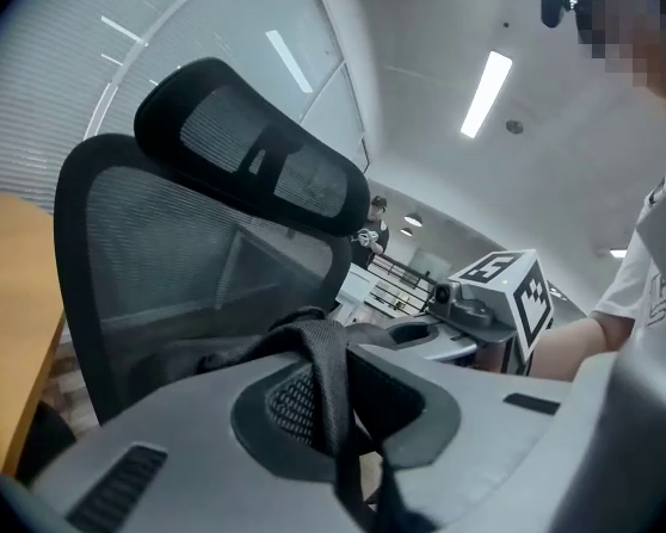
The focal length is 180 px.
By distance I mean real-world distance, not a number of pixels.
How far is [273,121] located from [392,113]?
328.3 cm

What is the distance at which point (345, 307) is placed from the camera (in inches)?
36.26

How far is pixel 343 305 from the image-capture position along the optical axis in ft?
3.04

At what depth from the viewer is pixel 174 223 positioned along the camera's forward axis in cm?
18.1

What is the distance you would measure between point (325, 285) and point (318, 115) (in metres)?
1.55

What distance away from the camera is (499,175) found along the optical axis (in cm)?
213.6

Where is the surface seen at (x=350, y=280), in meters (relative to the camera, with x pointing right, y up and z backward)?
(0.109, -0.091, -1.133)

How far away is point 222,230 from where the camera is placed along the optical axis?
23.4cm

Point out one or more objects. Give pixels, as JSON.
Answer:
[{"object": "strap", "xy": [328, 372]}]

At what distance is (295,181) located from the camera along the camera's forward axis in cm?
26.7

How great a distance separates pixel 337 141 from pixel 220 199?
1947 millimetres

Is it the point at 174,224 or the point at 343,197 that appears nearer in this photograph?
the point at 174,224

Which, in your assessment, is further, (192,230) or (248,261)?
(248,261)

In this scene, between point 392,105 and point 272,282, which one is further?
point 392,105

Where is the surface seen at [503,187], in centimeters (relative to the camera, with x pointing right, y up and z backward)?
(288.0, 131.2, -216.5)

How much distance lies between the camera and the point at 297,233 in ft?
1.09

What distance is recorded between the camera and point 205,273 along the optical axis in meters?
0.23

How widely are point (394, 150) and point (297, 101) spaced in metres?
2.44
